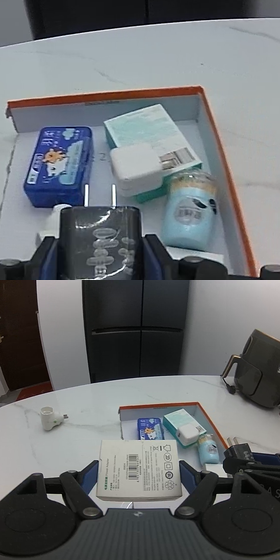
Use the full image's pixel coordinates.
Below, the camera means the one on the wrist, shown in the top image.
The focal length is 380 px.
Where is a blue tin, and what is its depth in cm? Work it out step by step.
Position in the image: (57, 171)
Edges: (29, 162), (88, 171)
Apparent size = √((88 - 29)² + (171 - 162)²) = 60 px
Real size ≈ 6.1 cm
Depth = focal length · real size / apparent size = 380 · 6.1 / 60 = 38.6 cm
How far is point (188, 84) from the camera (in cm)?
50.2
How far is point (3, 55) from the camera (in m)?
0.617
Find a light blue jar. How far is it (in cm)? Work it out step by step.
Position in the image: (189, 210)
Edges: (165, 205), (218, 212)
Apparent size = √((218 - 165)² + (212 - 205)²) = 53 px
Real size ≈ 4.6 cm
Depth = focal length · real size / apparent size = 380 · 4.6 / 53 = 33.0 cm
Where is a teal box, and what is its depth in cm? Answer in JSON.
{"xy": [146, 123], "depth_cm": 40.3}
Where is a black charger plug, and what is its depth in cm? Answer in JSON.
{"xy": [100, 250], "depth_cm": 13.2}
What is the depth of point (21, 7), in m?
1.296
